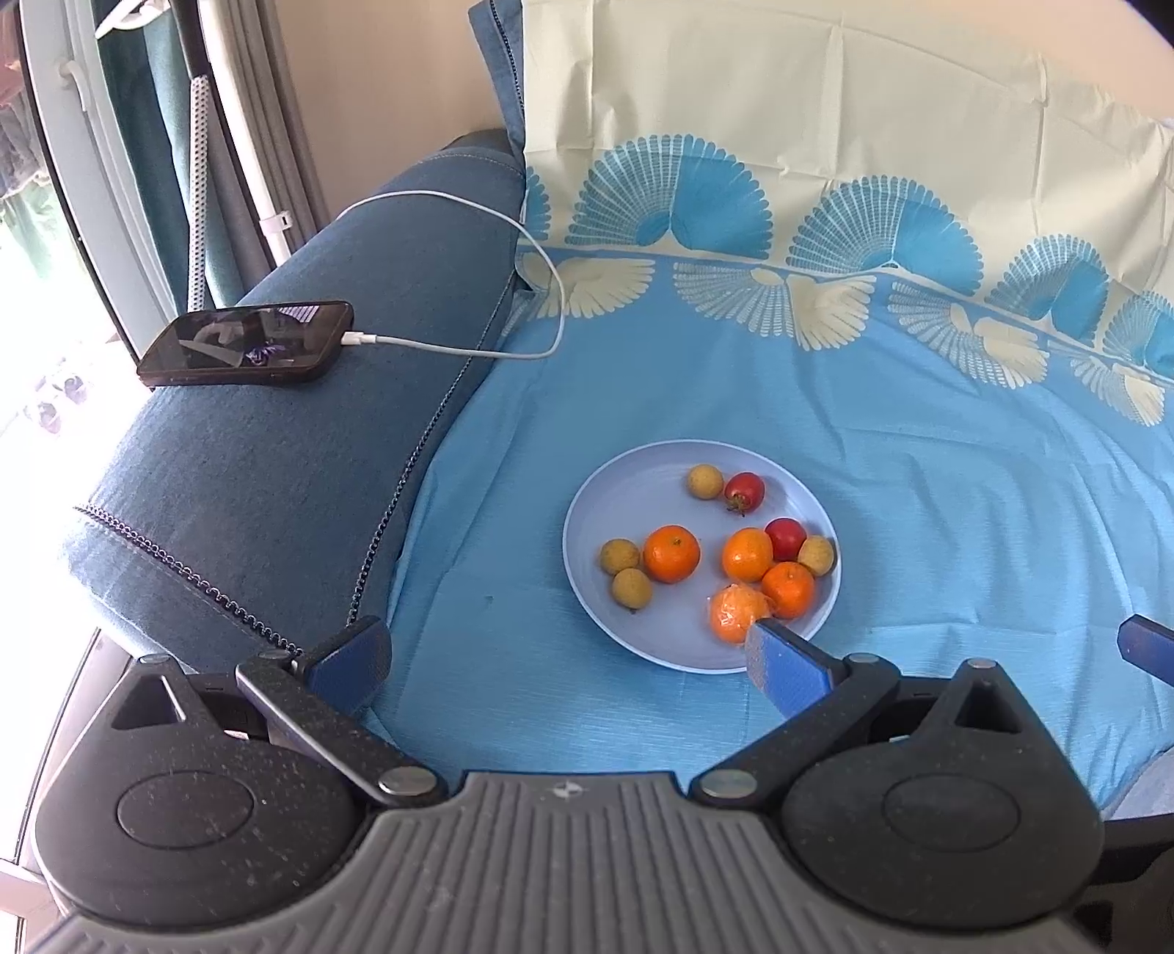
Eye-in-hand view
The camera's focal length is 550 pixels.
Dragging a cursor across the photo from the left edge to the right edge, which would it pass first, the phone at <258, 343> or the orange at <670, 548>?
the phone

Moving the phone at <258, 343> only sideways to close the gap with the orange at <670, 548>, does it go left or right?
right

